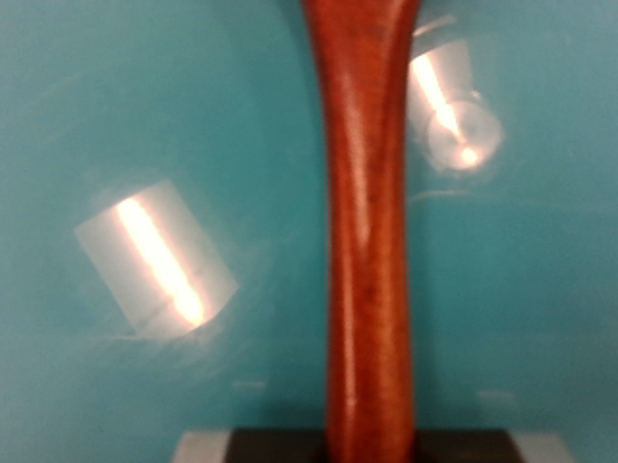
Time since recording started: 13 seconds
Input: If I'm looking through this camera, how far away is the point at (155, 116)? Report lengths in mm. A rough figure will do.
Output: 74 mm
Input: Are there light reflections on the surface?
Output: Yes, there are.
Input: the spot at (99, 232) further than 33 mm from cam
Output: Yes
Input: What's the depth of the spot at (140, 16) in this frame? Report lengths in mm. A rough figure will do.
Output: 75 mm
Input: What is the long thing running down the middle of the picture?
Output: It is a shiny reddish-brown handle that looks wooden.
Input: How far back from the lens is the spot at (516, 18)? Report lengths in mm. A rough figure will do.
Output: 77 mm
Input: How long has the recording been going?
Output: The recording has been going for 13 seconds.
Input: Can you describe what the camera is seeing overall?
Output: A glossy reddish-brown handle, which looks like polished wood, runs from the top to the bottom of the view over a smooth teal surface. Bright lights are reflected in the surface on both sides of it. Dark and light gripper parts show at the bottom edge.
